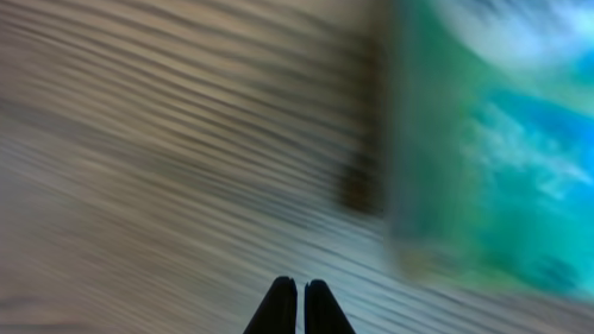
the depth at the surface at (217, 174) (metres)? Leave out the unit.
0.129
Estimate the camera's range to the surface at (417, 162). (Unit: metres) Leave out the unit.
0.081
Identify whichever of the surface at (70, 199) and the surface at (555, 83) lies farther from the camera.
surface at (70, 199)
